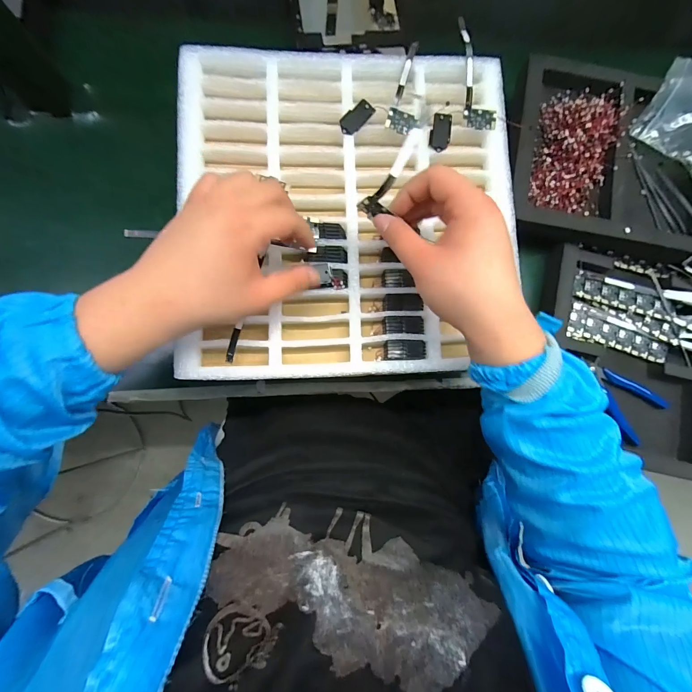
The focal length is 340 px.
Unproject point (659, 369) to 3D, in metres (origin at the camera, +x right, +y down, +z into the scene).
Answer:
(0.399, 0.030, 0.427)

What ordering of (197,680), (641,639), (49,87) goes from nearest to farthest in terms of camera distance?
(197,680) → (641,639) → (49,87)

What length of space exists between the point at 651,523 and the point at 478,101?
0.426 meters

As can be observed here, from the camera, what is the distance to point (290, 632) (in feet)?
0.610

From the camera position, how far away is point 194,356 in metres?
0.313

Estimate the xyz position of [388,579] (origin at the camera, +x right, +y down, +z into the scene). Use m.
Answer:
(0.031, 0.170, 0.244)

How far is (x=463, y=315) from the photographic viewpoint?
24.2cm

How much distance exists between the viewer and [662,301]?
42.2 cm

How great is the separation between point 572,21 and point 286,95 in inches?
35.09

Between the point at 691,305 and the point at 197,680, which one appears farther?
the point at 691,305

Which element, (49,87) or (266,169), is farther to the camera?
(49,87)

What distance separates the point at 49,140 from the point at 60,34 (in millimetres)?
133

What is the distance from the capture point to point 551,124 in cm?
41.6

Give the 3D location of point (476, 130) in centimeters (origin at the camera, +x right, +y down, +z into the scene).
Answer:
(13.9, -22.9, 35.7)

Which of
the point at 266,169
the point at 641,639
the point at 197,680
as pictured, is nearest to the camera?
the point at 197,680

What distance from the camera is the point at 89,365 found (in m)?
0.222

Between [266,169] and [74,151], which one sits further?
[74,151]

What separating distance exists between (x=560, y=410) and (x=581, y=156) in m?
0.352

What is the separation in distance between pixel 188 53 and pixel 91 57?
0.206 m

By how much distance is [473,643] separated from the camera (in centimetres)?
20.3

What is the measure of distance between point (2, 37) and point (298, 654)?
2.045 ft

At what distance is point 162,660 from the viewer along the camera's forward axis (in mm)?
153

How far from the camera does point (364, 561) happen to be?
0.842 ft
